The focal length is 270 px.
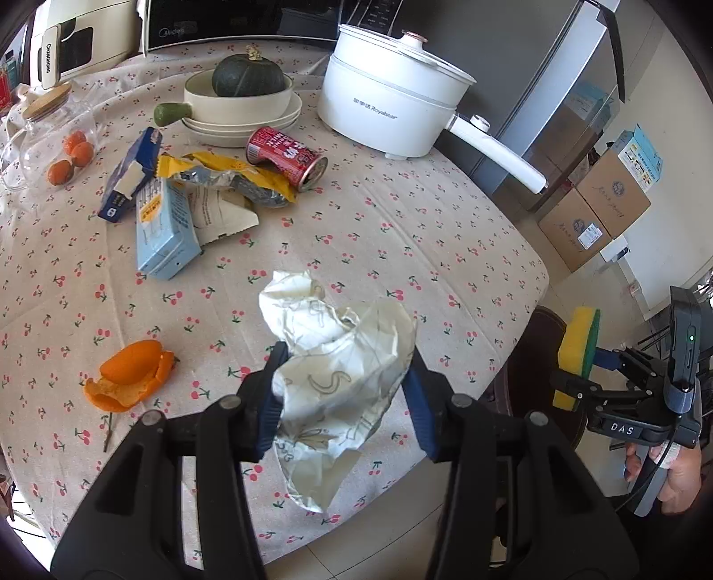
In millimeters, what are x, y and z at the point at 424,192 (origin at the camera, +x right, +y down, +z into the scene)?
(115, -128, 373)

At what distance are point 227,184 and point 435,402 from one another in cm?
23.4

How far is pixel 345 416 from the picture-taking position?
91mm

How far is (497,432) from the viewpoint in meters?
0.07

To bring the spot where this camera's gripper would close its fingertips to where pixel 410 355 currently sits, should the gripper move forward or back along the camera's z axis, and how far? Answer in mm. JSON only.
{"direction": "back", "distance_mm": 30}

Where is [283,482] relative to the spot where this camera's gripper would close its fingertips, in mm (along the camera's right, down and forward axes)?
(-43, 106, 20)

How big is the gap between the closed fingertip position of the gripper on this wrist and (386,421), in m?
0.10

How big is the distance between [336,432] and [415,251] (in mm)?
235

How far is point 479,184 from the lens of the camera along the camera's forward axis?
55.3cm

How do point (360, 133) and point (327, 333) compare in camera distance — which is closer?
point (327, 333)

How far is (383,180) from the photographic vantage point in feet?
1.19

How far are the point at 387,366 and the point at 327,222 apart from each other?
21.1 cm

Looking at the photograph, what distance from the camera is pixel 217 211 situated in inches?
9.01

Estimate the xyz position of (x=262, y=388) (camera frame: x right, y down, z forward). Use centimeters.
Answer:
(-2.7, 3.6, 8.3)

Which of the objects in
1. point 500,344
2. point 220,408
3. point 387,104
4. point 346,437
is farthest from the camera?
point 387,104

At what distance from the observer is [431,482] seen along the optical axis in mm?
441

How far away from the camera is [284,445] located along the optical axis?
94 mm

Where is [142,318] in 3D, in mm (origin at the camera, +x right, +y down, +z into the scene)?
(-166, 31, 179)

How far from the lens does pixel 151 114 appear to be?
0.993 ft

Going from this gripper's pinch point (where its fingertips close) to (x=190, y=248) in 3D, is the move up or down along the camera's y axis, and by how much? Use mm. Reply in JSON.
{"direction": "up", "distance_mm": 60}

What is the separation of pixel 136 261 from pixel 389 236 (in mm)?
261

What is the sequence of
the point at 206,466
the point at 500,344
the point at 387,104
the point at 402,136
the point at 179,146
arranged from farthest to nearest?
the point at 402,136, the point at 387,104, the point at 179,146, the point at 500,344, the point at 206,466

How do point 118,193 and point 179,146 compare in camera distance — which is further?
point 179,146

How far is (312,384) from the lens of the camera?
0.281ft

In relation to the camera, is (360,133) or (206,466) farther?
(360,133)

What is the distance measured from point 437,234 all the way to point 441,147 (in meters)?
0.40

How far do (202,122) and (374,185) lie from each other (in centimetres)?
23.7
